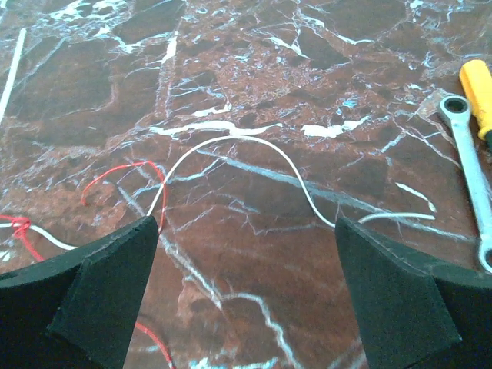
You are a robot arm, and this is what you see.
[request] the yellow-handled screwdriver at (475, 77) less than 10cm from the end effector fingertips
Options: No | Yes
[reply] No
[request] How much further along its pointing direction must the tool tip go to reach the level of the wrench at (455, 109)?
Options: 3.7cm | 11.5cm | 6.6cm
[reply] 11.5cm
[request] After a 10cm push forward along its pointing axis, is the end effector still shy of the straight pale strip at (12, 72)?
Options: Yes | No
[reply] Yes
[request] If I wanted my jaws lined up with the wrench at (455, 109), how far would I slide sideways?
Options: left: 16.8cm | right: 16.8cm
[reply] right: 16.8cm
